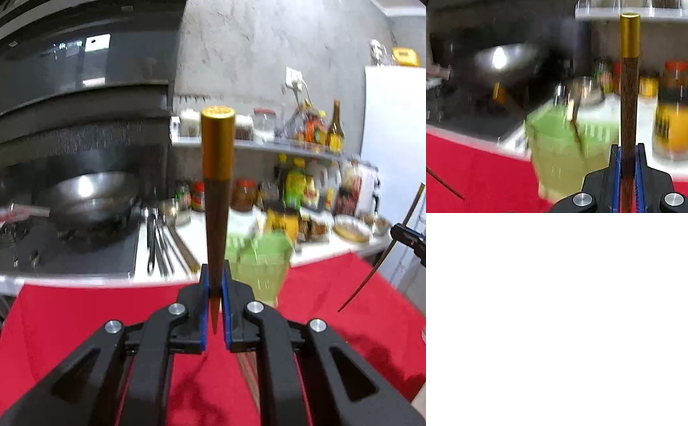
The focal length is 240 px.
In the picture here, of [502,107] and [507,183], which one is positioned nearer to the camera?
[507,183]

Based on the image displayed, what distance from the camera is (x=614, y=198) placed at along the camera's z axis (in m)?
0.080

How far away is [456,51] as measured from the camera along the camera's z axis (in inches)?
44.04

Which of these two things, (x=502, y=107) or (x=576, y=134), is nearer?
(x=576, y=134)

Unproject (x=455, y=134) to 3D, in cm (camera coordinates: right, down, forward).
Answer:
(-29.9, 8.1, 65.3)

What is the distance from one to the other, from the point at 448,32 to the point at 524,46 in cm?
50.4

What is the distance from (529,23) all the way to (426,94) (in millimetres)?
555

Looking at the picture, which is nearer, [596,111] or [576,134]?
[576,134]

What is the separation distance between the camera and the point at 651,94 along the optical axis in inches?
29.01

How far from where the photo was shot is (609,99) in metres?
0.790

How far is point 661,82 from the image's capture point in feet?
2.342

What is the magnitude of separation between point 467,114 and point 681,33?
2.444 ft

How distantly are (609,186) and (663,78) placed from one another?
70.3 cm

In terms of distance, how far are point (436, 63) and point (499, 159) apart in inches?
37.89

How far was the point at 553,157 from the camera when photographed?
357 millimetres

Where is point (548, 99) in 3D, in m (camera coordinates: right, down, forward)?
(-0.028, -0.025, 0.818)

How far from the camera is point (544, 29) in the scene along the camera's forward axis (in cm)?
87.2

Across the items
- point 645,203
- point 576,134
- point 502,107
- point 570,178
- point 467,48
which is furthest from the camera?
point 467,48

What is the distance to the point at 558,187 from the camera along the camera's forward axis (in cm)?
38.6

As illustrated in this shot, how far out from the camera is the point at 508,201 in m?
0.412

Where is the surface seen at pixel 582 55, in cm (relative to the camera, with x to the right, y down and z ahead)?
(8.8, -18.0, 84.5)

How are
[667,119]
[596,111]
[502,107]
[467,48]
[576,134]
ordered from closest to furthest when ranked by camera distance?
[576,134] < [667,119] < [596,111] < [502,107] < [467,48]

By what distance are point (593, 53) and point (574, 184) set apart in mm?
573
